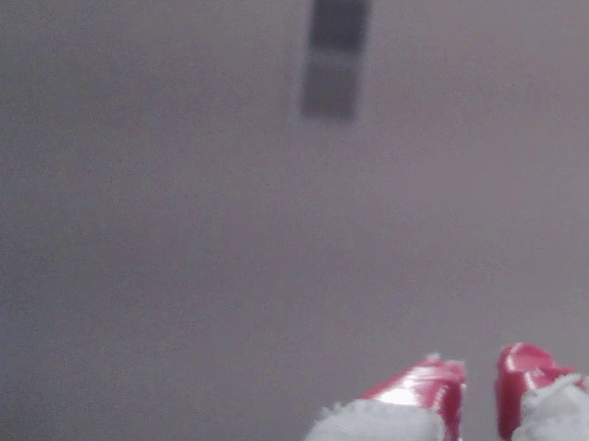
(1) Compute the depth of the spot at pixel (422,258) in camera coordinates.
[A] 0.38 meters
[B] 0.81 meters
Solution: B
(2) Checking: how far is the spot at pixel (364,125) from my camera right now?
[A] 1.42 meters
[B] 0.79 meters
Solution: B
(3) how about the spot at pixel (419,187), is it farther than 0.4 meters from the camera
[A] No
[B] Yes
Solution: B
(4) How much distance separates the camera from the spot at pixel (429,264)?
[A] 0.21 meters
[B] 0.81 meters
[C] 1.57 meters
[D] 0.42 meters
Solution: B
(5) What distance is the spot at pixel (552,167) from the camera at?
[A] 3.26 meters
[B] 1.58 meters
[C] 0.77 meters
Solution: C
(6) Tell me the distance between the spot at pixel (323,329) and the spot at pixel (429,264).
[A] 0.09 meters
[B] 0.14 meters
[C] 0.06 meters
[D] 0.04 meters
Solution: B
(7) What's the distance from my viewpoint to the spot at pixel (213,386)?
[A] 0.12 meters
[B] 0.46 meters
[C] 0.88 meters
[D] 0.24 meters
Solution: C
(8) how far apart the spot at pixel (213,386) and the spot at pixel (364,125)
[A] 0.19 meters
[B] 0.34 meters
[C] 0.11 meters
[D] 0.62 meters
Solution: B
